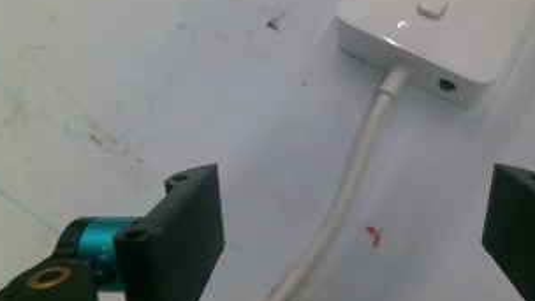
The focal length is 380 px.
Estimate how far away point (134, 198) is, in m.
0.22
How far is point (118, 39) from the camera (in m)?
0.24
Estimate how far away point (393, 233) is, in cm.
19.6
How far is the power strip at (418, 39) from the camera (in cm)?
18.3
